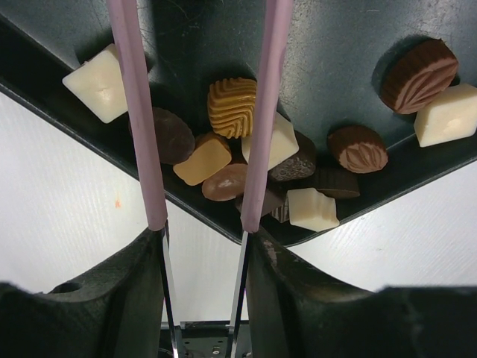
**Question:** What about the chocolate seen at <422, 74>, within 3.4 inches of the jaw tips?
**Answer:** No

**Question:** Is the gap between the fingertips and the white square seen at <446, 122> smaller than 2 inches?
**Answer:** No

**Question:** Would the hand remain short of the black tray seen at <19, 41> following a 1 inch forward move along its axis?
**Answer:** Yes

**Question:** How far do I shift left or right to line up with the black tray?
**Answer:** Left 3.2 inches

